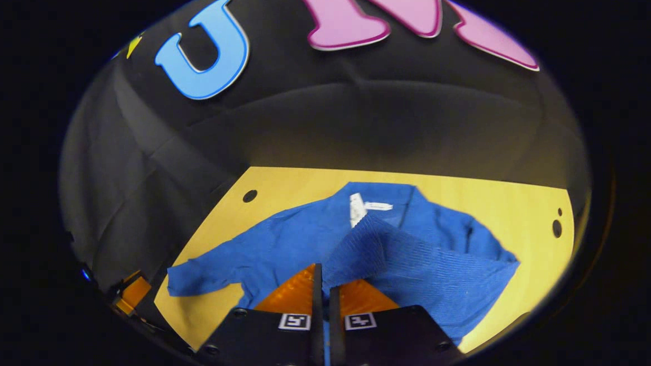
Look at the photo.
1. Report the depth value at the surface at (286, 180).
52.4 cm
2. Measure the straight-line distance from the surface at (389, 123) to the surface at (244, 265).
44.2 cm
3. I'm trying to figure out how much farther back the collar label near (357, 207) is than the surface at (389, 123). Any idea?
8.5 cm
